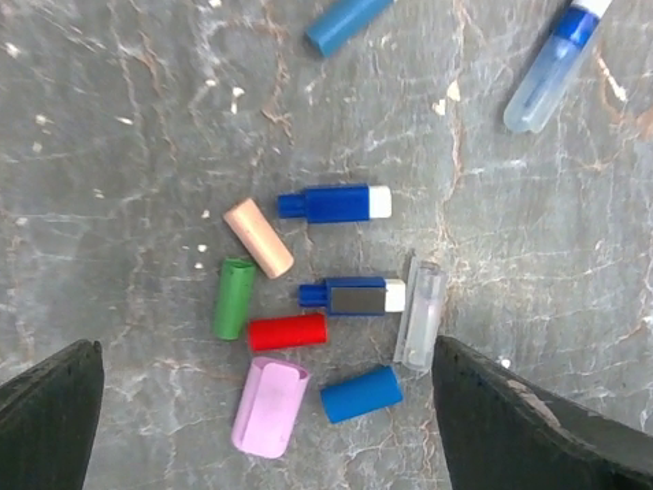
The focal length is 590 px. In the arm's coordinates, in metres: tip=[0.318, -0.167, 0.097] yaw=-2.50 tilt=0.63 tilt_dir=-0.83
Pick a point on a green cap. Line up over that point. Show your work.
Green cap: pixel (237, 270)
Going straight down, the gripper lands at: (283, 273)
Offset right in the picture ≈ -0.017 m
Offset up in the picture ≈ 0.002 m
Picture right, in the arm's axes = (cos(yaw), sin(yaw)) = (cos(-2.50), sin(-2.50)) = (-0.801, -0.598)
Picture up, in the arm's axes = (-sin(yaw), cos(yaw)) = (0.598, -0.801)
Move = offset right * picture right + offset up * picture up = -0.017 * (-0.801, -0.598) + 0.002 * (0.598, -0.801) = (0.015, 0.009) m
Goal = tip + move = (0.318, -0.167) + (0.015, 0.009) = (0.333, -0.158) m
Length of the move = sqrt(0.015^2 + 0.009^2) = 0.017 m
Lined up before the move (within 0.02 m)? 0.017 < 0.02, so yes
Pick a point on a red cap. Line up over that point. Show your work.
Red cap: pixel (301, 330)
Going straight down, the gripper lands at: (283, 273)
Offset right in the picture ≈ 0.006 m
Offset up in the picture ≈ -0.023 m
Picture right, in the arm's axes = (cos(yaw), sin(yaw)) = (cos(-2.50), sin(-2.50)) = (-0.801, -0.598)
Picture up, in the arm's axes = (-sin(yaw), cos(yaw)) = (0.598, -0.801)
Move = offset right * picture right + offset up * picture up = 0.006 * (-0.801, -0.598) + (-0.023) * (0.598, -0.801) = (-0.019, 0.015) m
Goal = tip + move = (0.318, -0.167) + (-0.019, 0.015) = (0.299, -0.152) m
Length of the move = sqrt((-0.019)^2 + 0.015^2) = 0.024 m
Lined up before the move (within 0.02 m)? 0.024 >= 0.02, so no
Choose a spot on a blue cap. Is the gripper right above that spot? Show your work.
Blue cap: pixel (367, 393)
Going straight down, the gripper lands at: (283, 273)
Offset right in the picture ≈ 0.033 m
Offset up in the picture ≈ -0.048 m
Picture right, in the arm's axes = (cos(yaw), sin(yaw)) = (cos(-2.50), sin(-2.50)) = (-0.801, -0.598)
Picture up, in the arm's axes = (-sin(yaw), cos(yaw)) = (0.598, -0.801)
Move = offset right * picture right + offset up * picture up = 0.033 * (-0.801, -0.598) + (-0.048) * (0.598, -0.801) = (-0.055, 0.019) m
Goal = tip + move = (0.318, -0.167) + (-0.055, 0.019) = (0.263, -0.148) m
Length of the move = sqrt((-0.055)^2 + 0.019^2) = 0.058 m
Lined up (within 0.02 m)? 0.058 >= 0.02, so no
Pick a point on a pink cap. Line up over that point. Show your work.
Pink cap: pixel (278, 379)
Going straight down, the gripper lands at: (283, 273)
Offset right in the picture ≈ -0.002 m
Offset up in the picture ≈ -0.041 m
Picture right, in the arm's axes = (cos(yaw), sin(yaw)) = (cos(-2.50), sin(-2.50)) = (-0.801, -0.598)
Picture up, in the arm's axes = (-sin(yaw), cos(yaw)) = (0.598, -0.801)
Move = offset right * picture right + offset up * picture up = -0.002 * (-0.801, -0.598) + (-0.041) * (0.598, -0.801) = (-0.023, 0.034) m
Goal = tip + move = (0.318, -0.167) + (-0.023, 0.034) = (0.295, -0.133) m
Length of the move = sqrt((-0.023)^2 + 0.034^2) = 0.041 m
Lined up before the move (within 0.02 m)? 0.041 >= 0.02, so no
